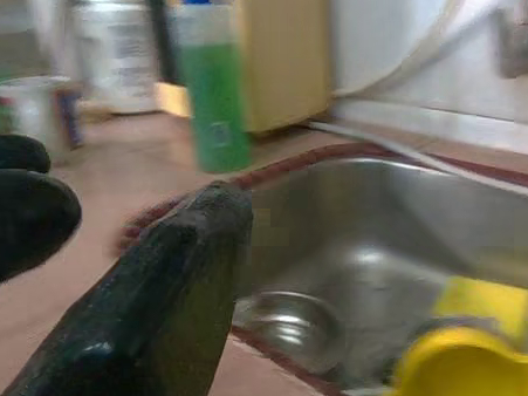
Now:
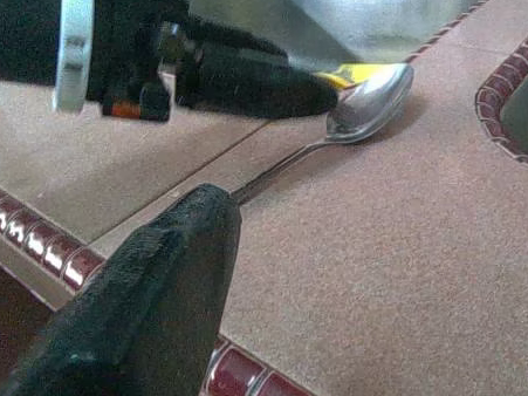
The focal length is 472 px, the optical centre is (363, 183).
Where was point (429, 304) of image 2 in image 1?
out of view
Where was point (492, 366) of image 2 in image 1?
out of view
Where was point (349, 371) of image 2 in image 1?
out of view
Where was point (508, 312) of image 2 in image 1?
out of view
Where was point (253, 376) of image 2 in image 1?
out of view
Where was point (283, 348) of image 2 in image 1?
out of view
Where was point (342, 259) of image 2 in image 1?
out of view
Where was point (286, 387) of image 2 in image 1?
out of view
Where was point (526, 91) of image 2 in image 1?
out of view
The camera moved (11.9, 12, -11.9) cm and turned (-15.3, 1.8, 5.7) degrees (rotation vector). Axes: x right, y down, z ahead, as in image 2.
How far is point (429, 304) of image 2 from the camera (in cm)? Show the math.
Match in image 1: out of view, so can't triangulate
Depth ~ 17.5 cm
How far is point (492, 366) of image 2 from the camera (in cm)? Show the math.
Match in image 1: out of view, so can't triangulate
Depth ~ 15.3 cm
